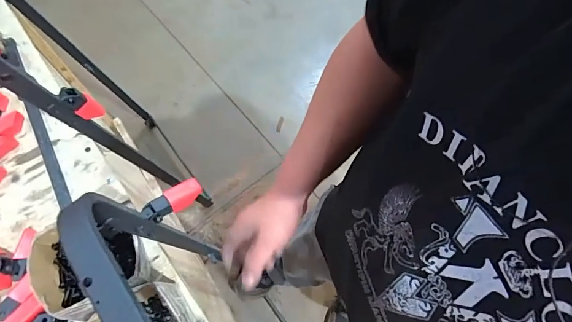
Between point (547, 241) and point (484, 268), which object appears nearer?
point (547, 241)

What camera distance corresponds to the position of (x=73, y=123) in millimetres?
656

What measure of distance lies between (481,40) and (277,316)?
1.259 meters

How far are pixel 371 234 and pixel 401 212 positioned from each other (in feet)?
0.146

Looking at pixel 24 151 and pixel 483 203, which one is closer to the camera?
pixel 483 203

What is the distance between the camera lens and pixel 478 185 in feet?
0.765

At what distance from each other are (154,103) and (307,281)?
1124 mm

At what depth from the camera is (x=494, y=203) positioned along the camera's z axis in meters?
0.234

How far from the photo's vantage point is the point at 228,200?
1467mm

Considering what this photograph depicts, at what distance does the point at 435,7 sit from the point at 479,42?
5.3 centimetres

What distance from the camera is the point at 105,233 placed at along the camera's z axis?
0.460 metres

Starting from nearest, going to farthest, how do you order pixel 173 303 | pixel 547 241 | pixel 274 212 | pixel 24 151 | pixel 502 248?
pixel 547 241
pixel 502 248
pixel 274 212
pixel 173 303
pixel 24 151

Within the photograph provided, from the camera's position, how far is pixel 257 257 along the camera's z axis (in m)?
0.444

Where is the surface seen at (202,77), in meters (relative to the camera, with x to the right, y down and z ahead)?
(-0.450, -0.447, 1.912)

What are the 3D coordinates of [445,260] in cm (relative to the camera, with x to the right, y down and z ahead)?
(12.4, 7.7, 27.7)

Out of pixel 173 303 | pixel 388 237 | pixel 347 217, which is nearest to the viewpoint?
pixel 388 237

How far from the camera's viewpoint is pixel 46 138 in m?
0.709

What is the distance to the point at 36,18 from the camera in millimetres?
1040

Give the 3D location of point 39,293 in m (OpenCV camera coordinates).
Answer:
(-0.371, 0.199, 0.536)

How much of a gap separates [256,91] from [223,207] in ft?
2.195

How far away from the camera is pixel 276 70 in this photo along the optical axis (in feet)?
6.436

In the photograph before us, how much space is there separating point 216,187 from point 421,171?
50.02 inches

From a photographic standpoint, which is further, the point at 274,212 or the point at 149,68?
the point at 149,68
